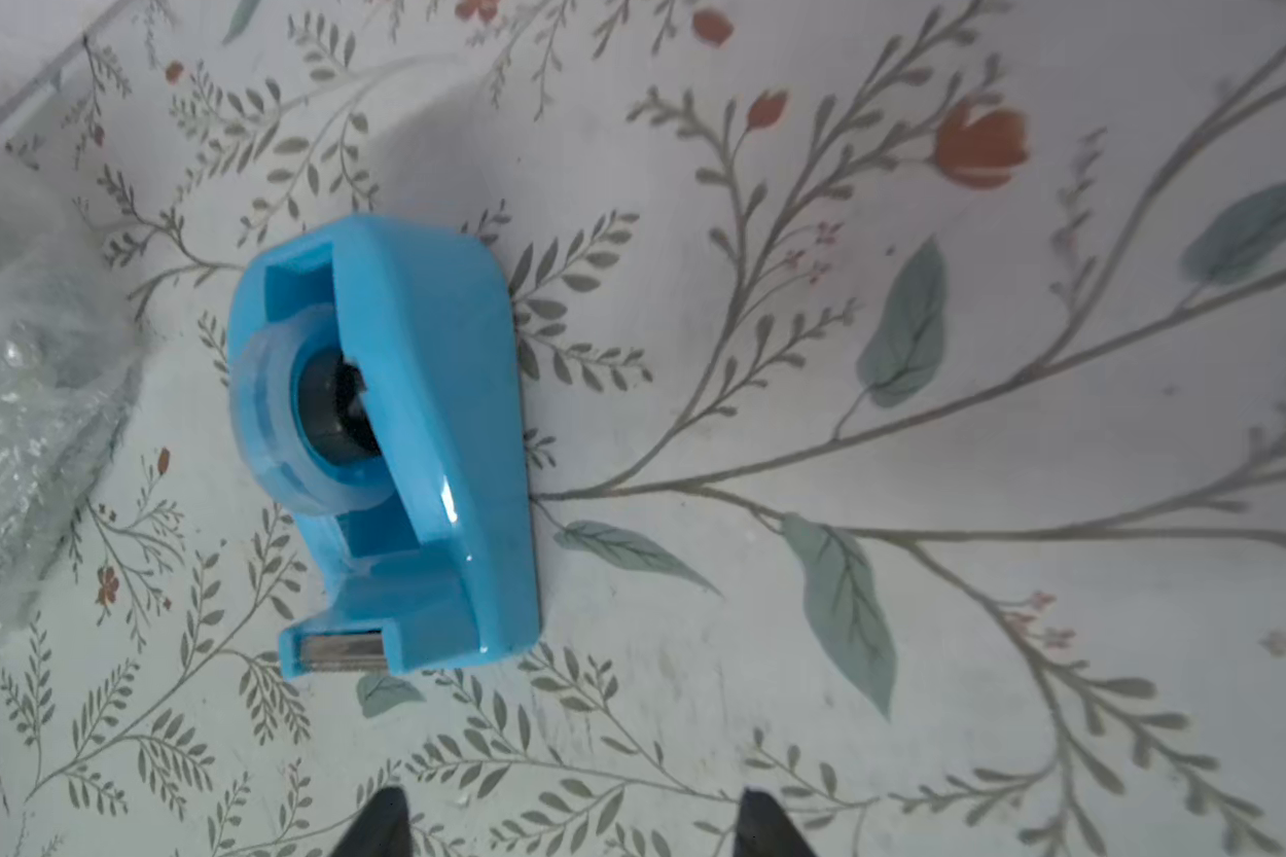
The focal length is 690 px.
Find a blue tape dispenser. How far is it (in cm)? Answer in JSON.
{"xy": [377, 417], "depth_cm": 14.6}
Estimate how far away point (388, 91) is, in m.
0.20
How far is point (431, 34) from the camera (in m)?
0.19
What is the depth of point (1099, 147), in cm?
12.5
